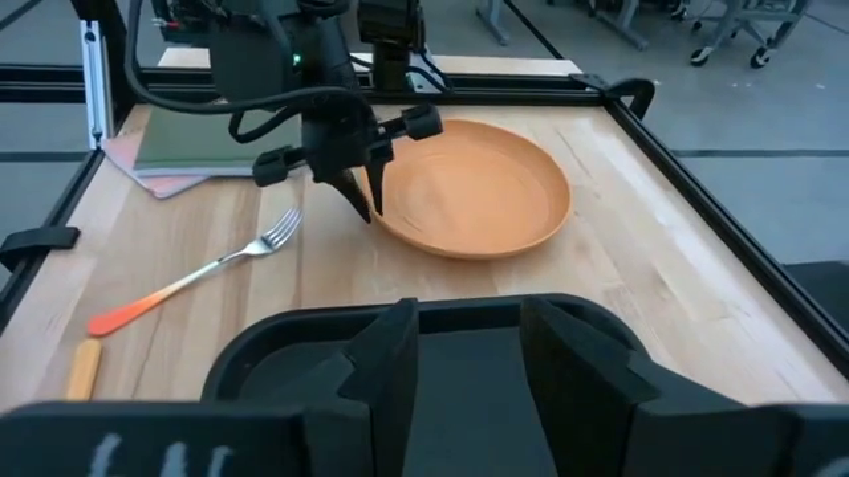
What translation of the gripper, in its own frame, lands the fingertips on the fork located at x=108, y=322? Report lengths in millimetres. left 273 mm, down 131 mm and forward 205 mm
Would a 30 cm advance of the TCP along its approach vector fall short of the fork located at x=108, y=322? no
